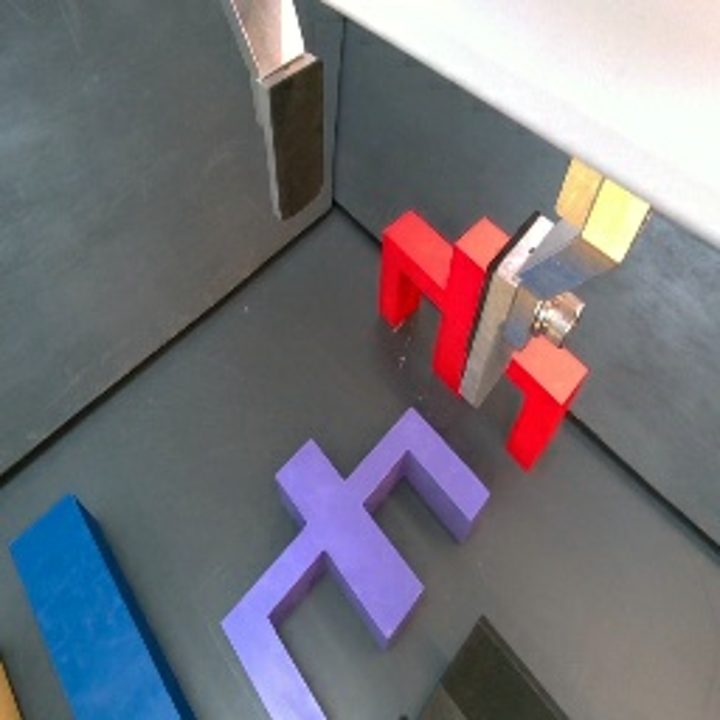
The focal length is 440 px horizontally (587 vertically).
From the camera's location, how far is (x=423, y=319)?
378 mm

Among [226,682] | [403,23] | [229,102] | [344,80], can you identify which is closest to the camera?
[403,23]

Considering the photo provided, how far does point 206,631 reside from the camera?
0.871 feet

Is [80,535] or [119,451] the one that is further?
[119,451]

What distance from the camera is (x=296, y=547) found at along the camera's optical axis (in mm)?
259

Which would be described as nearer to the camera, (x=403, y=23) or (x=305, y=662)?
(x=403, y=23)

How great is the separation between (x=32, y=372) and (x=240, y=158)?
0.20 meters

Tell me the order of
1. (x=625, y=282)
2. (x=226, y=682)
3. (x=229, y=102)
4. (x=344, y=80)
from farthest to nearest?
(x=344, y=80) → (x=229, y=102) → (x=625, y=282) → (x=226, y=682)

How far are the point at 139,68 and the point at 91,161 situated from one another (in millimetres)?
67

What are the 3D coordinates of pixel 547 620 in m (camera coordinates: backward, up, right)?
(-0.268, -0.118, 0.120)

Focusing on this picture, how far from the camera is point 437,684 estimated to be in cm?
24.8

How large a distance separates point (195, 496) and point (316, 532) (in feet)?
0.32

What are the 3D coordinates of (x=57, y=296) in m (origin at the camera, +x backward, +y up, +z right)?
(-0.315, 0.036, -0.212)

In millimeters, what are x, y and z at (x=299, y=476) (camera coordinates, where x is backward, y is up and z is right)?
(-279, -54, -33)

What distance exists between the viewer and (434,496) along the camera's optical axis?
0.29 meters

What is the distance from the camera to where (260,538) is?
0.29 m

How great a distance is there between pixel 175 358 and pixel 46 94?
0.17 m

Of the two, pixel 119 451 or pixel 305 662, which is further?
pixel 119 451

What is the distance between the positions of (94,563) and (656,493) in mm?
364

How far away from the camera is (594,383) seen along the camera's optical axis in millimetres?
320

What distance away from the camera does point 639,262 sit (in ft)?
1.00

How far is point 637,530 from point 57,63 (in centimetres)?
46.9

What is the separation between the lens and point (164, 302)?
0.36 m
